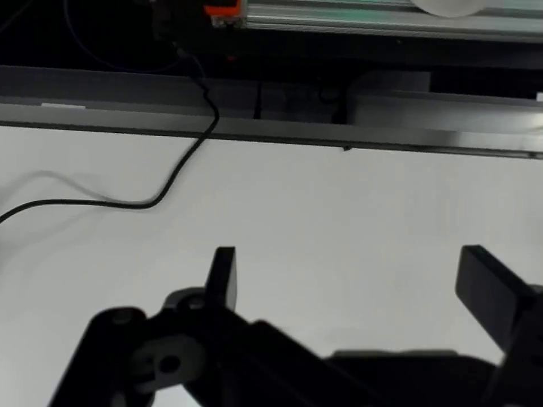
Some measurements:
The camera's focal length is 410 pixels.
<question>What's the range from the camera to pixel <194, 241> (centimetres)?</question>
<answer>51.4</answer>
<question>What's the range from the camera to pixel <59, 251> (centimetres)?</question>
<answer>50.9</answer>
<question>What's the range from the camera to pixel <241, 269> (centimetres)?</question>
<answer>52.0</answer>
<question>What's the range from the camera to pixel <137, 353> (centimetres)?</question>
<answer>10.1</answer>
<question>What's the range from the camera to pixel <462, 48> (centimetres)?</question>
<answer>52.8</answer>
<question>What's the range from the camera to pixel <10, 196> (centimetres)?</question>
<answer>52.1</answer>
